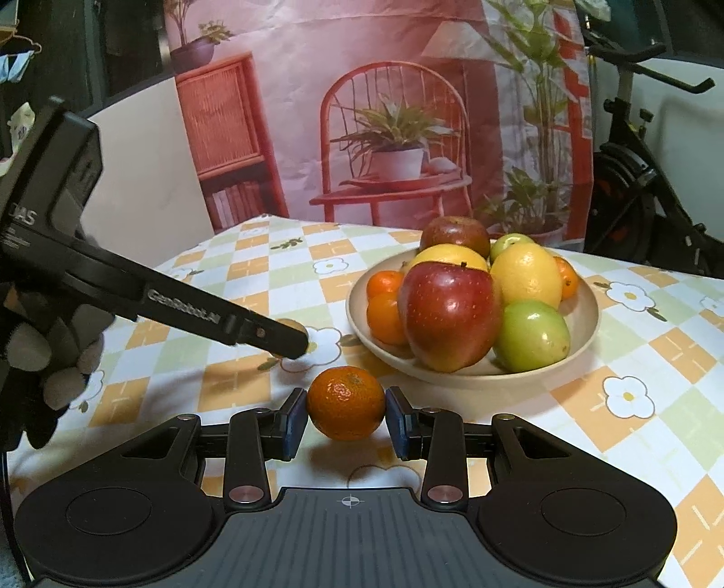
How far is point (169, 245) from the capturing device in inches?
45.75

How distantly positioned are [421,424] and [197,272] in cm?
43.2

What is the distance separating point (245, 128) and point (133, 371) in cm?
70.2

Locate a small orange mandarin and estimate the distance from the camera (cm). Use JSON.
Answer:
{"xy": [346, 403], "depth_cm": 12.3}

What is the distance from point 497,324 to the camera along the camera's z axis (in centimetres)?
16.4

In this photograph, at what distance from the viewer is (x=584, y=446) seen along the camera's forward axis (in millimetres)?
139

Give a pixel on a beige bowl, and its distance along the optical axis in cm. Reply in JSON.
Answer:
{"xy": [584, 326], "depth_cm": 19.7}

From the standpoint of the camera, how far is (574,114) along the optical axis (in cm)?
76.4

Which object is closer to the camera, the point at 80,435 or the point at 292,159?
the point at 80,435

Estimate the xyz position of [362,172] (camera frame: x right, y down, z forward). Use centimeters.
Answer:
(4.3, -38.1, 83.8)

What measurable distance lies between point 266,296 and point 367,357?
0.152m

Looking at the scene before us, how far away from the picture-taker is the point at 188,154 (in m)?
1.015

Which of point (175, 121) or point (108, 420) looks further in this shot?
point (175, 121)

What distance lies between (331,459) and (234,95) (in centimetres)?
85.3

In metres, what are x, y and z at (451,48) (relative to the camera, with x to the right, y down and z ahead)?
(0.285, -0.725, 0.664)

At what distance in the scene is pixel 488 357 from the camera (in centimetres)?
20.9

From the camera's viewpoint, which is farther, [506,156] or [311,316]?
[506,156]

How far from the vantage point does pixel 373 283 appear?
0.274 meters

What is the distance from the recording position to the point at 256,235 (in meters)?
0.546
